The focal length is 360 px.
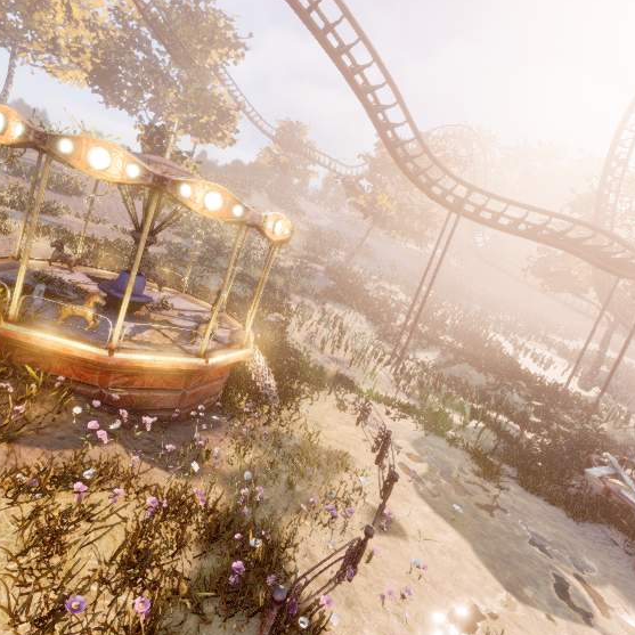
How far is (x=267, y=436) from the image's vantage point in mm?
9532

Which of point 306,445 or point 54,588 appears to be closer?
point 54,588

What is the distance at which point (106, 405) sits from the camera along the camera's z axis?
7585 mm

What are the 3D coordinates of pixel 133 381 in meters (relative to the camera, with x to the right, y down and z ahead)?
(-4.02, 1.38, 7.83)

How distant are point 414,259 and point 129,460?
5677cm

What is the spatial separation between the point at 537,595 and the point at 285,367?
360 inches

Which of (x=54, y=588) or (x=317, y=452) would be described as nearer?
(x=54, y=588)

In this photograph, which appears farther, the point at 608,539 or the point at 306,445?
the point at 608,539

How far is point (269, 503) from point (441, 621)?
322cm

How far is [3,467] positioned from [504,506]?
11040 millimetres

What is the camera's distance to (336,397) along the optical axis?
12289 mm

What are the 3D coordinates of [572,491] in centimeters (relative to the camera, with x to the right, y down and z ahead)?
(841, 573, 1276)

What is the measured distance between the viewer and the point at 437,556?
7.24 metres

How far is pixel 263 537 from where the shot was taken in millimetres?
5550

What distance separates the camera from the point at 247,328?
401 inches

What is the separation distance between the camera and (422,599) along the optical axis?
6.10 m

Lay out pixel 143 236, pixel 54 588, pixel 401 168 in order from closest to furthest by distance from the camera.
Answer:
1. pixel 54 588
2. pixel 143 236
3. pixel 401 168

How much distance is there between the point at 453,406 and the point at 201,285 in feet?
46.5

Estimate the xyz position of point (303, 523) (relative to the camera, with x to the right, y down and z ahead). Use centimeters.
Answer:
(-26, 368, 668)

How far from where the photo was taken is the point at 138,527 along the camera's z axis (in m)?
5.05

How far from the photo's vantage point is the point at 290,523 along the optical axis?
6367 mm

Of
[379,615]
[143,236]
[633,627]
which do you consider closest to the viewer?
[379,615]

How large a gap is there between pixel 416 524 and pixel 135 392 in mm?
6647
